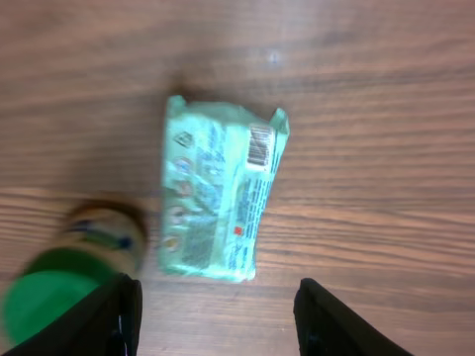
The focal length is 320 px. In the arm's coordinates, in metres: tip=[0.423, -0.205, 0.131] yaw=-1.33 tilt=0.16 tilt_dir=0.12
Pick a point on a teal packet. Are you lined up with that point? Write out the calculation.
Teal packet: pixel (224, 151)
Spot straight below the gripper: (210, 178)
Offset right in the picture ≈ 0.008 m
Offset up in the picture ≈ 0.017 m
Picture right, in the arm's axes = (cos(yaw), sin(yaw)) = (cos(-1.33), sin(-1.33)) = (0.238, -0.971)
Picture up, in the arm's axes = (-sin(yaw), cos(yaw)) = (0.971, 0.238)
Move = offset right · picture right + offset up · picture up = 0.008 · (0.238, -0.971) + 0.017 · (0.971, 0.238) = (0.018, -0.004) m
New position = tip + move = (0.423, -0.205) + (0.018, -0.004) = (0.441, -0.209) m
Distance to move = √(0.018² + (-0.004)²) = 0.018 m
Lined up (within 0.02 m)? 0.018 < 0.02, so yes
